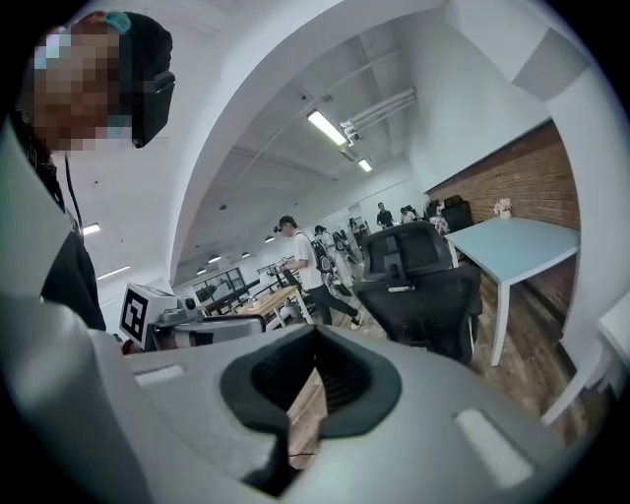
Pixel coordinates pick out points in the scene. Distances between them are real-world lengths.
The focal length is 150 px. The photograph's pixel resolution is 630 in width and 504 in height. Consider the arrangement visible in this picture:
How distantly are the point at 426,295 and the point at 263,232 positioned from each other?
606.3 cm

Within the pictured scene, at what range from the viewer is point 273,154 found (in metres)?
3.030

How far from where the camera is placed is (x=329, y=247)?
331.7cm

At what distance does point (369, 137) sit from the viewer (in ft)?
10.390

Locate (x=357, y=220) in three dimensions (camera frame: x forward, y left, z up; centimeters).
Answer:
(601.8, -169.6, 133.4)

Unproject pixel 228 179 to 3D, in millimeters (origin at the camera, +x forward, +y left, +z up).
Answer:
(2996, 2082, 1703)

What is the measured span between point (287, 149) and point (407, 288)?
3787 millimetres

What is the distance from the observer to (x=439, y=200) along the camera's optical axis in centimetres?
343.9

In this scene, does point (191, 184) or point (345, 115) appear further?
point (345, 115)

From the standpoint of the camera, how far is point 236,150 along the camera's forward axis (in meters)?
2.285

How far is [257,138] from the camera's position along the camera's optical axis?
7.524 feet

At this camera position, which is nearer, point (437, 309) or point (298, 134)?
point (437, 309)

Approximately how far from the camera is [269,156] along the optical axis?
3012 millimetres

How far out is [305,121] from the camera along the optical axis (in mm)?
2395

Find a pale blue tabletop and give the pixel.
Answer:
(517, 245)

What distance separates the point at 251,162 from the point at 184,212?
5.174 ft

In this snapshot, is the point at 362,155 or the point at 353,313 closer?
the point at 353,313

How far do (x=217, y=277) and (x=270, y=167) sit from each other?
462.4 centimetres

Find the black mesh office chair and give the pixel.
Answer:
(418, 286)
